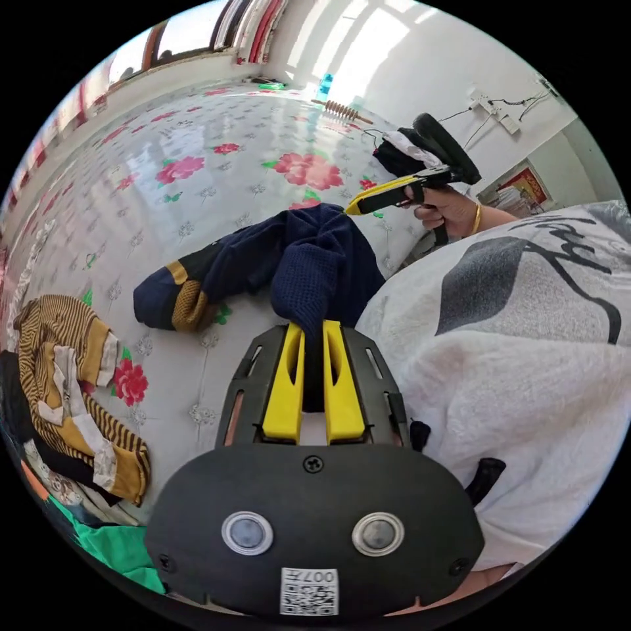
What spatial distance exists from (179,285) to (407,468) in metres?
0.321

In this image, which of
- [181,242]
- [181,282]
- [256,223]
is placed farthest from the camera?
[256,223]

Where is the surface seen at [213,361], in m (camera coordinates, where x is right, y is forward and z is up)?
(-0.165, 0.262, -0.064)

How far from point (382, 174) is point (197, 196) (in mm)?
634

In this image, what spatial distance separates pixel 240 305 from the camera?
11.69 inches

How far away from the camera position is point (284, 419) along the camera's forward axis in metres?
0.064

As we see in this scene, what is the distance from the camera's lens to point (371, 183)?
50.4 cm

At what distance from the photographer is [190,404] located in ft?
0.761

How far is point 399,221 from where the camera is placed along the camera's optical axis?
48.1 centimetres

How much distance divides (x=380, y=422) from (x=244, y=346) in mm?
262

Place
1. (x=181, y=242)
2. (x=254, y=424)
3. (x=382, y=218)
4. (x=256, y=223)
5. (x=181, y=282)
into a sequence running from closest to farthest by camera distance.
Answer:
(x=254, y=424) < (x=181, y=282) < (x=181, y=242) < (x=256, y=223) < (x=382, y=218)

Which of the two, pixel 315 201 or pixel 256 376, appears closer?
pixel 256 376

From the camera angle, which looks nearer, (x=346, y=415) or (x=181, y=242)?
(x=346, y=415)

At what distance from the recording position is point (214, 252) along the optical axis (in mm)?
255

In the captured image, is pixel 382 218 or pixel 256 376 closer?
pixel 256 376

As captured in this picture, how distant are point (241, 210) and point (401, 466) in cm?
45.9

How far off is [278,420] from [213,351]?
253 mm

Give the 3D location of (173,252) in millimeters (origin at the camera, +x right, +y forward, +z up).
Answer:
(-277, 279, 132)

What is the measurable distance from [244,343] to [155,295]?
164mm

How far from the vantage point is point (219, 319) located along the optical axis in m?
0.281

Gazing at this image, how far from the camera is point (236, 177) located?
363mm

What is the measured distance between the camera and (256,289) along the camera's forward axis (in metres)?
0.304

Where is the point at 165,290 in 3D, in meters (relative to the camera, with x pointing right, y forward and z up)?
(-0.231, 0.223, 0.046)
